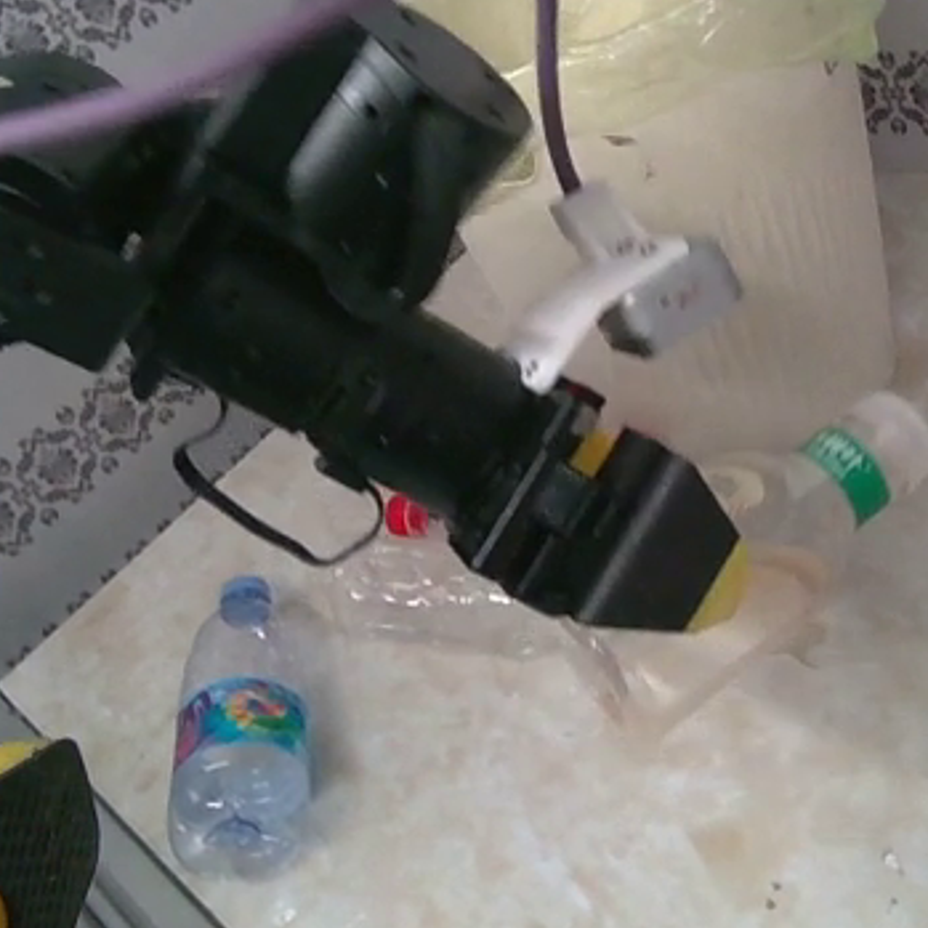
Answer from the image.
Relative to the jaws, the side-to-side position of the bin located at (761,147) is 78 mm to the right.
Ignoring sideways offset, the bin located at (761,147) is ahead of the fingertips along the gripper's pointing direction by 427 mm.
